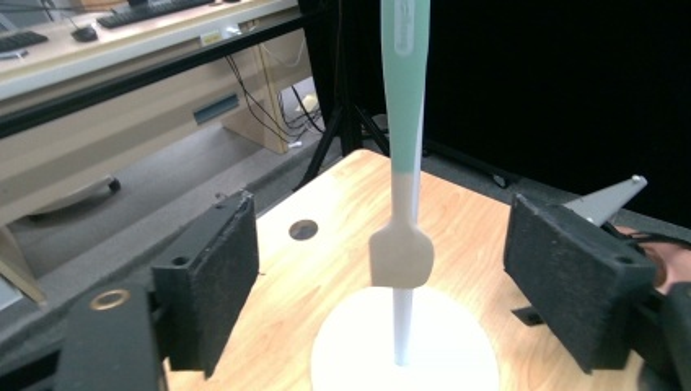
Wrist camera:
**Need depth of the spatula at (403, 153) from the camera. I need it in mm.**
Looks like 215 millimeters.

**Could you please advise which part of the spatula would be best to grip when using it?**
Its green handle.

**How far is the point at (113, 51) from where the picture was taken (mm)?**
Depth: 1145 millimeters.

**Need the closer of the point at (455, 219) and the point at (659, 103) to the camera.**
The closer one is the point at (455, 219).

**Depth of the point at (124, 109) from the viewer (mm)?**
1277 millimeters.

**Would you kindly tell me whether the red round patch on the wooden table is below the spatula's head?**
Yes, but it's white, not red.

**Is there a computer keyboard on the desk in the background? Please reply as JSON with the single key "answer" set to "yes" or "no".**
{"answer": "yes"}

